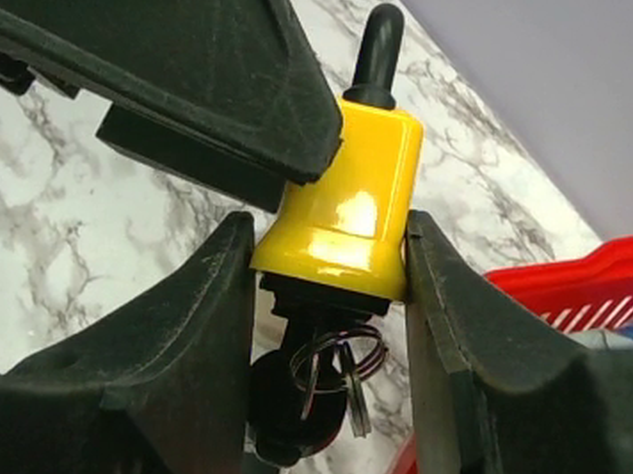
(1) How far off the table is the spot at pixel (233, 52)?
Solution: approx. 42.7 centimeters
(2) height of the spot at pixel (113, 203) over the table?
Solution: approx. 0.0 centimeters
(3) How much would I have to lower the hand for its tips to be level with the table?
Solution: approx. 38.8 centimeters
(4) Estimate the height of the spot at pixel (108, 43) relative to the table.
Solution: approx. 42.2 centimeters
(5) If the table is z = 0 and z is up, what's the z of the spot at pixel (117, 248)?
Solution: approx. 0.0 centimeters
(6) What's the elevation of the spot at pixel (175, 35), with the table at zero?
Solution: approx. 42.6 centimeters
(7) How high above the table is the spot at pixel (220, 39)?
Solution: approx. 42.8 centimeters
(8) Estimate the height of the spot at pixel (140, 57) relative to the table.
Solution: approx. 42.2 centimeters
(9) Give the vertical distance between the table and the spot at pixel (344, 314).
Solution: approx. 39.8 centimeters
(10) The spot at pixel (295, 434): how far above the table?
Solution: approx. 37.5 centimeters
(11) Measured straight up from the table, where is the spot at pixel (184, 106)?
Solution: approx. 42.1 centimeters
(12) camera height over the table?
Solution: approx. 50.5 centimeters
